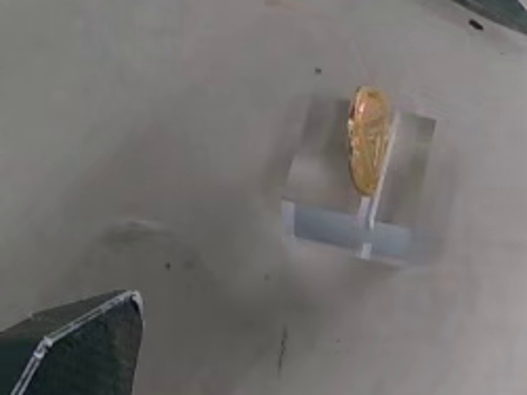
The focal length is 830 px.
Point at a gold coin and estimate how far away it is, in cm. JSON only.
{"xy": [370, 116], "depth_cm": 17.7}
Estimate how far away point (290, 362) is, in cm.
17.0
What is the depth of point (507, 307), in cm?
17.8
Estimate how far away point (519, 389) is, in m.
0.170
